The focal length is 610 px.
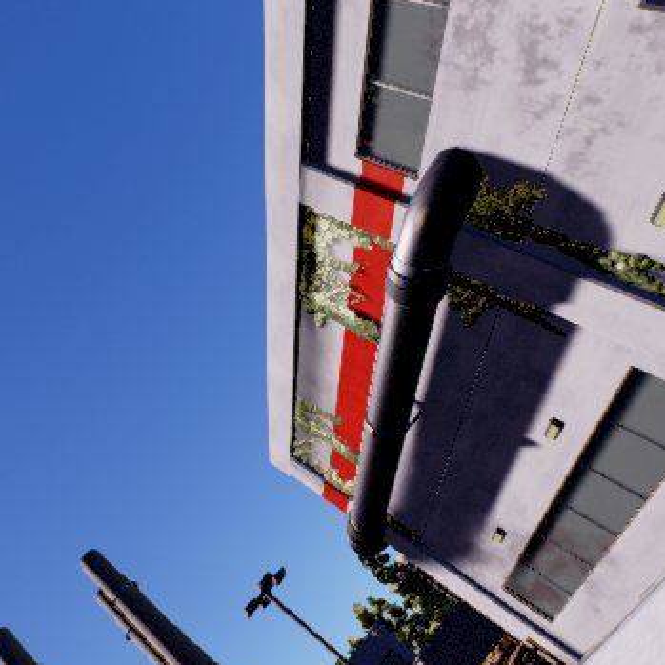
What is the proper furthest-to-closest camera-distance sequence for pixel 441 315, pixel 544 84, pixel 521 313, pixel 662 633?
pixel 441 315 → pixel 521 313 → pixel 662 633 → pixel 544 84

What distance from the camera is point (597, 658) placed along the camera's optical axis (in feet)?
47.7

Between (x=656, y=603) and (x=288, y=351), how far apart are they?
401 inches

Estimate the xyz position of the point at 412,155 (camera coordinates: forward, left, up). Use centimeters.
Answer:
(1220, -148, 342)

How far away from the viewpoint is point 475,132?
1106 cm

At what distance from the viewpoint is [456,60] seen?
10590 mm

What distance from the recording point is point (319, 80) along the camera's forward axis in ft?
40.7

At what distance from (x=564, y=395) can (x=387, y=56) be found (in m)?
7.42

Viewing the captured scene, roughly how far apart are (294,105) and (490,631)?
2677 cm

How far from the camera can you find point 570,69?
9.68m

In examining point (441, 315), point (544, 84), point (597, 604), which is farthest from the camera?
point (597, 604)

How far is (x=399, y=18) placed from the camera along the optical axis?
429 inches

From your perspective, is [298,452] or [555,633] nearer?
[555,633]

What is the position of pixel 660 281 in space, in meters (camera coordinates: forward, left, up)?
(10.58, -5.20, 0.81)

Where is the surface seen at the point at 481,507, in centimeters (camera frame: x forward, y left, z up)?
(1643, -379, -460)

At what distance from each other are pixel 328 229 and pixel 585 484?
8.02 meters

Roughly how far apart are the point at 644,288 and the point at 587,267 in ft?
3.05

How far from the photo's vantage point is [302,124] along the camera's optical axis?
511 inches

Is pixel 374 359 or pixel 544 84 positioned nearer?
pixel 544 84

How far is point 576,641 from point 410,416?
7844 mm

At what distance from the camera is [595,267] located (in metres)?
11.1

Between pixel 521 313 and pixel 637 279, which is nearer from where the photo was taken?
pixel 637 279

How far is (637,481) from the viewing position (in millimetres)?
13126
